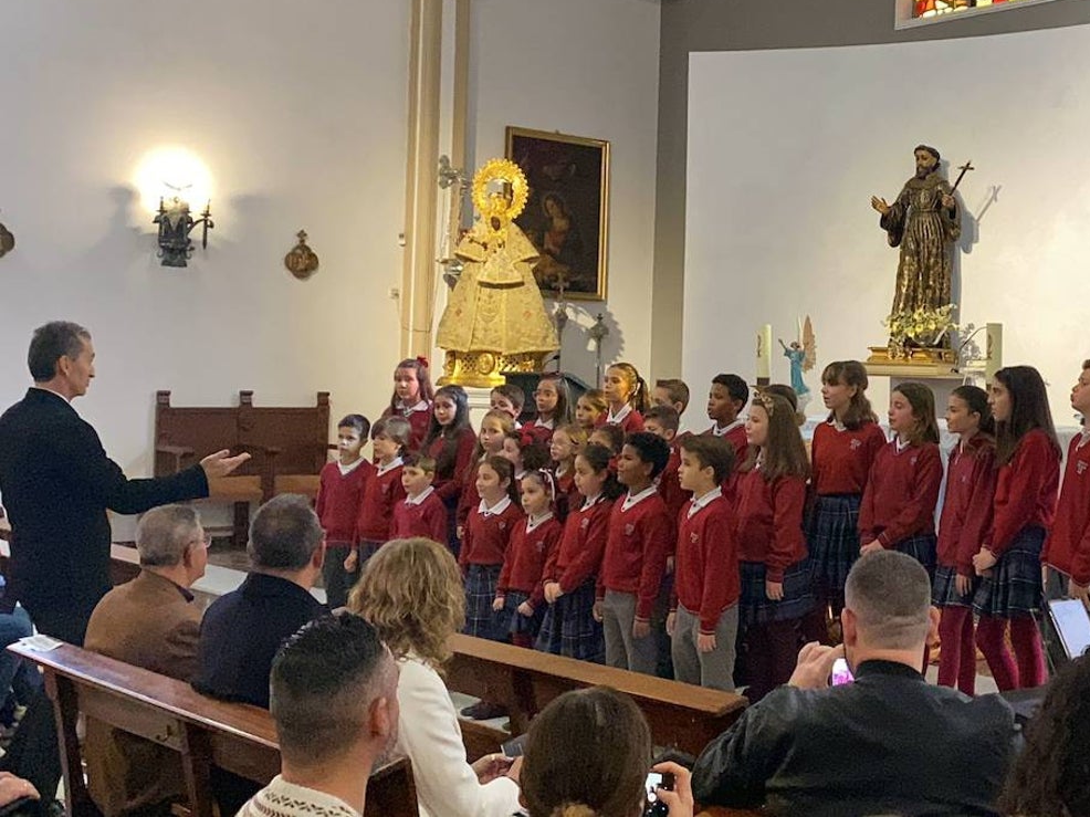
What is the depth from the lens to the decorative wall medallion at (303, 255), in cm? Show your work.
Edge pixels: (303, 229), (303, 281)
Actual size across the view ≈ 41.5 cm
Size in the image = 281 - 229 = 52 px
Focal length ≈ 1330 px
Distance from the camera = focal length * actual size / size in the image = 1330 * 41.5 / 52 = 1061.4 cm
